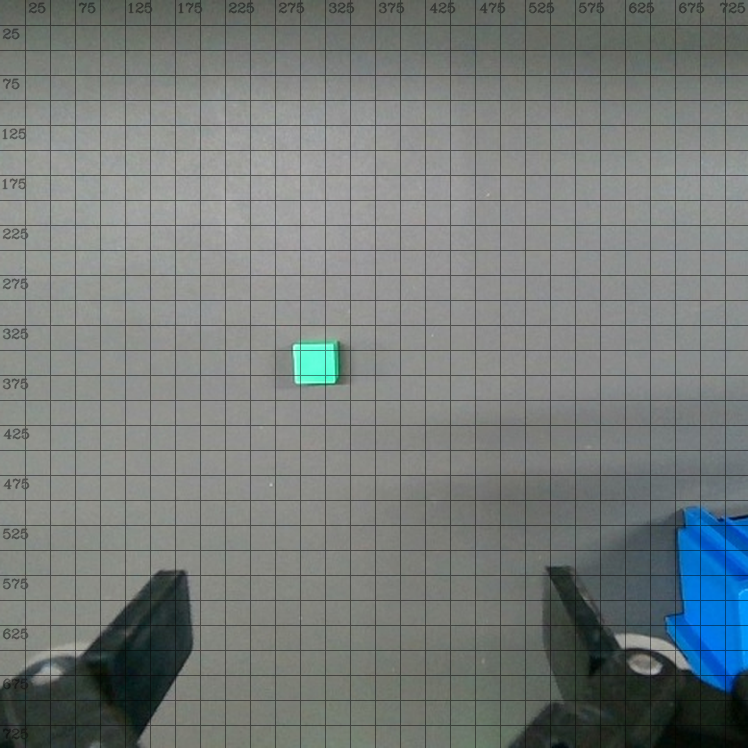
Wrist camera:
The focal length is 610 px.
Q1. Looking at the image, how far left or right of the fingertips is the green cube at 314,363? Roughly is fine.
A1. 8 cm left

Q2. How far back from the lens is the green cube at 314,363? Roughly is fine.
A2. 56 cm

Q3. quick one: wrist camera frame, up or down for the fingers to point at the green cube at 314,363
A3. up

